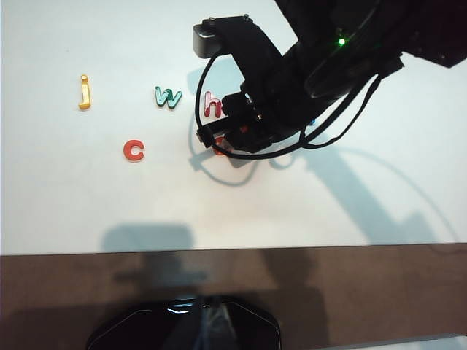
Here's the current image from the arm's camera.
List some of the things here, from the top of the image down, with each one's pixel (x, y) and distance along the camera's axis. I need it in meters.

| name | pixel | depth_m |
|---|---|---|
| teal letter w | [161, 99] | 0.400 |
| red plastic letter | [128, 146] | 0.382 |

